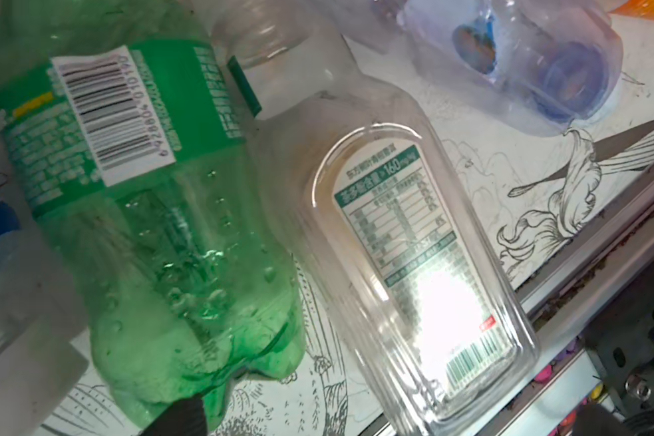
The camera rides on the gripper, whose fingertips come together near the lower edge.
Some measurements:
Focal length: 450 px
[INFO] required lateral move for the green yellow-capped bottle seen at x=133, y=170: Left.
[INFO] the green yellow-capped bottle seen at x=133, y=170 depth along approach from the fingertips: 41 millimetres.
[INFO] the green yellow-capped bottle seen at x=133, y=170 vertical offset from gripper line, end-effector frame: 37 millimetres up.
